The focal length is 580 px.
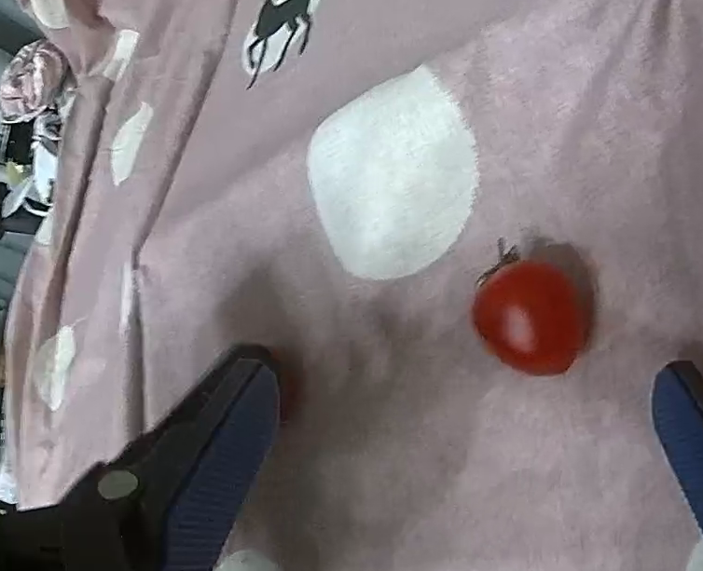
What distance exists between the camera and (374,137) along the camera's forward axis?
7.19 inches

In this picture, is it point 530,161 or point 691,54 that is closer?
point 691,54

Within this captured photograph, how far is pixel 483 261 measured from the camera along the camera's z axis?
169 mm

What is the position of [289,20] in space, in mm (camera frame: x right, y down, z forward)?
(-41, -149, 303)

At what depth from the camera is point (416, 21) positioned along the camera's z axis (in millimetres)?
223

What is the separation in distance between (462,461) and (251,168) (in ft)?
0.47

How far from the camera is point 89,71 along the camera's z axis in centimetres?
56.2

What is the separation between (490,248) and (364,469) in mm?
84

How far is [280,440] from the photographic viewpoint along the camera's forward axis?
0.22 meters

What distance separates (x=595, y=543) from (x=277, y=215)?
159 millimetres

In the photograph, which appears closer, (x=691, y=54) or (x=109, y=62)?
(x=691, y=54)

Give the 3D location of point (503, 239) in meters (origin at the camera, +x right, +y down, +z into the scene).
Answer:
(0.045, -0.013, 0.165)

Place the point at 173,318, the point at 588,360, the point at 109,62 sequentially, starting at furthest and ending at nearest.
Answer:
1. the point at 109,62
2. the point at 173,318
3. the point at 588,360

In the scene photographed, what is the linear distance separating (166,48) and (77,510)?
43.7cm

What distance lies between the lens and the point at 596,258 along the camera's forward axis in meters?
0.14

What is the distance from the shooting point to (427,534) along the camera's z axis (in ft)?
0.53

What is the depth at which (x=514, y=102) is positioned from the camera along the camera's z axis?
155 millimetres

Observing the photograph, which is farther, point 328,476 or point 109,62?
point 109,62

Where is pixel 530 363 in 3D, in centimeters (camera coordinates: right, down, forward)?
(4.3, 2.0, 13.4)

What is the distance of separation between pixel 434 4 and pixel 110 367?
0.964 ft

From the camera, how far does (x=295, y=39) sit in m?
0.29

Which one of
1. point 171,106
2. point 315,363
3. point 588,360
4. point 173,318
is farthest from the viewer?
point 171,106

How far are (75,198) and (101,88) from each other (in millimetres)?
128
